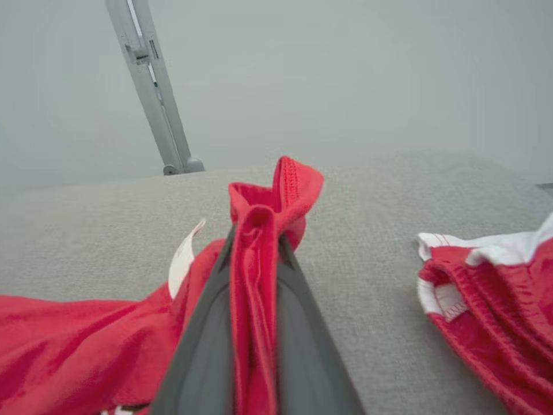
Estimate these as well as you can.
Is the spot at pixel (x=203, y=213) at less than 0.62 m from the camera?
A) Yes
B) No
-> A
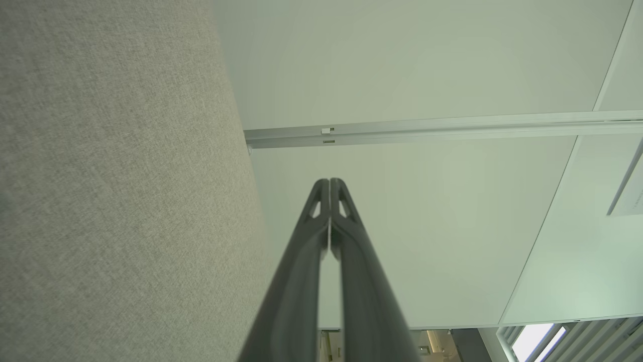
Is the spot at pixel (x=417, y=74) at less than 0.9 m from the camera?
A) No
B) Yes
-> B
